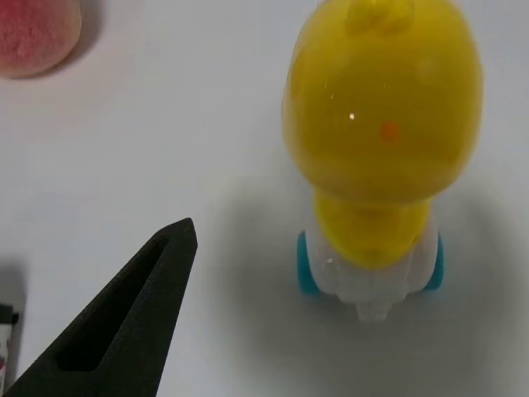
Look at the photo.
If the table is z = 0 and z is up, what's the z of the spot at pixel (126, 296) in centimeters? Around 10.6 cm
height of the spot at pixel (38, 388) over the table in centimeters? Around 12.4 cm
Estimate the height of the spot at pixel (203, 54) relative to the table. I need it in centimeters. Around 0.0 cm
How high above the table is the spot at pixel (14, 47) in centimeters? Around 3.1 cm
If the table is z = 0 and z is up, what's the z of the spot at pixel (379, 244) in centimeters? Around 6.5 cm
